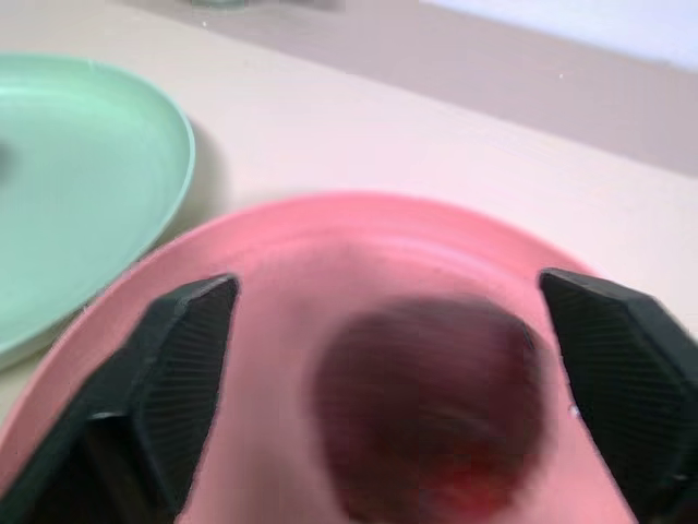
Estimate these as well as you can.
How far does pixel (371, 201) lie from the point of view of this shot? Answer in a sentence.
The camera is 18.1 cm from pixel (371, 201).
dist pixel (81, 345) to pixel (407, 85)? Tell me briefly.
Looks like 26.0 cm.
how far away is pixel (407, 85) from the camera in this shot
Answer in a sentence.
It's 30.1 cm away.
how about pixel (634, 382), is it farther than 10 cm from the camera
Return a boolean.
false
